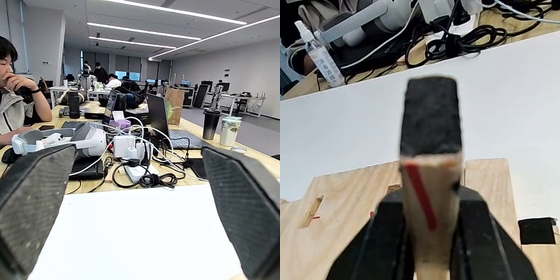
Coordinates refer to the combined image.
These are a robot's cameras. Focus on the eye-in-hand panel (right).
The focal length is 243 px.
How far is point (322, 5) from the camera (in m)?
0.89
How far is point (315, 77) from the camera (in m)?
0.72
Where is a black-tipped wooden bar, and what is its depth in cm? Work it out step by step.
Position in the image: (431, 173)
Opposite edges: (403, 202), (459, 202)
Size in pixels = 459 - 403 = 56 px
True size ≈ 1.4 cm
Distance = focal length * true size / size in pixels = 243 * 1.4 / 56 = 6.1 cm
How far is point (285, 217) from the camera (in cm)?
25.0
